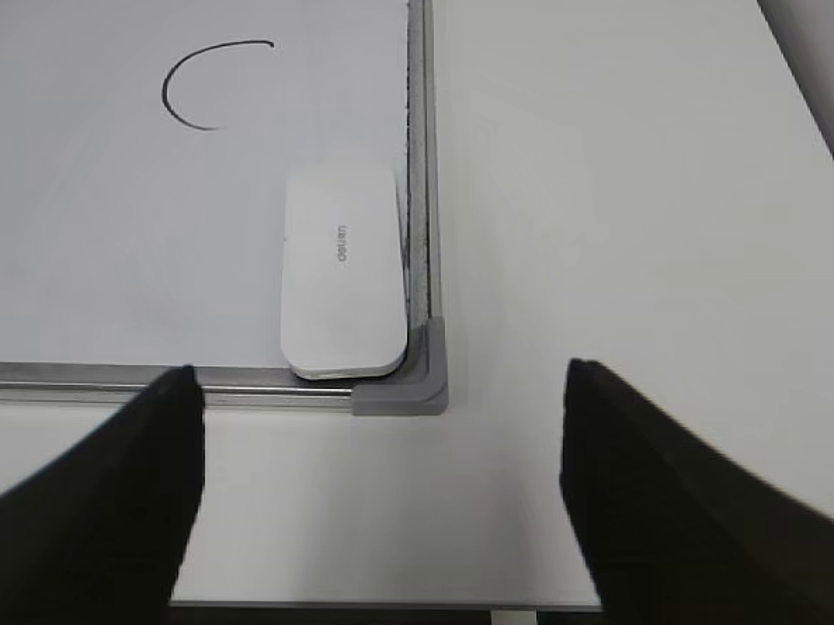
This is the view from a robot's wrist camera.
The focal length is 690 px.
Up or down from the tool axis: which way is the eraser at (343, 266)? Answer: down
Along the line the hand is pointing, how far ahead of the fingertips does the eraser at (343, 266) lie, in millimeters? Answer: around 233 mm
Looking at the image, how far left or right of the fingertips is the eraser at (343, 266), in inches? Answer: 0.6 in to the left
